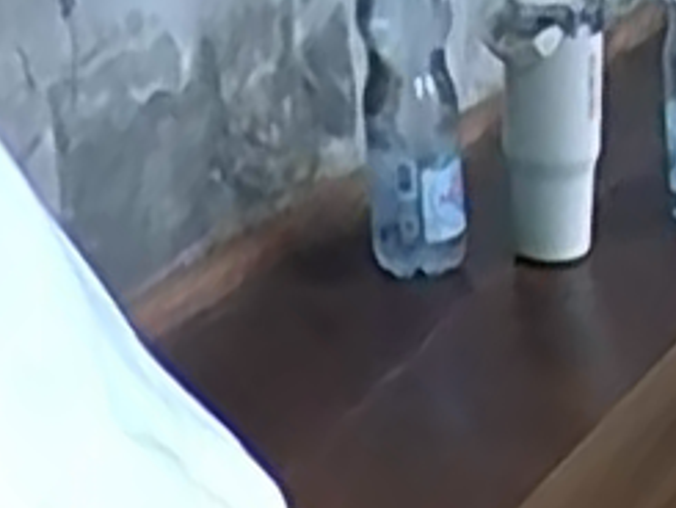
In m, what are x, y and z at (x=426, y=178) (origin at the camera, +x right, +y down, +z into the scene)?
(0.082, -0.070, 1.552)

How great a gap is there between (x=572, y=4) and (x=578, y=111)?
9.9 centimetres

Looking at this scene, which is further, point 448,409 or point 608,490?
point 448,409

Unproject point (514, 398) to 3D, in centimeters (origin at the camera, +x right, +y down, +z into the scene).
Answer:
(16.4, 13.4, 154.0)

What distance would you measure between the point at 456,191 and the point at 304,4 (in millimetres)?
254

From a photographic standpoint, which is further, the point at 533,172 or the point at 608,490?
the point at 533,172

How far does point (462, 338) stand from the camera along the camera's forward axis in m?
1.594

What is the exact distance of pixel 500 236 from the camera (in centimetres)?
156.4

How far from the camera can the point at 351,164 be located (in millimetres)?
1728

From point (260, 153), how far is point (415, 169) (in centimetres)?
16.8

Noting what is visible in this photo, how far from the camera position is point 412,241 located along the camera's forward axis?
1577mm

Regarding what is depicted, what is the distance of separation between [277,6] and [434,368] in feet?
1.263

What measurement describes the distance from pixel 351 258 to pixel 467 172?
16.9 cm

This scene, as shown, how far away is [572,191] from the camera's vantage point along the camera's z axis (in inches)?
60.50

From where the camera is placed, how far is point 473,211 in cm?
158.0

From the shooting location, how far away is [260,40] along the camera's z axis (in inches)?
64.44

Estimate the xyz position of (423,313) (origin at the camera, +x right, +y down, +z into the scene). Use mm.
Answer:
(84, 58, 1626)

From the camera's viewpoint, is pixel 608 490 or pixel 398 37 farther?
pixel 398 37

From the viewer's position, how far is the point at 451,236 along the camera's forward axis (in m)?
1.597

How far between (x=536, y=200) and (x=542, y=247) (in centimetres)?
4.4

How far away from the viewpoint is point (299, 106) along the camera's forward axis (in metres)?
1.743
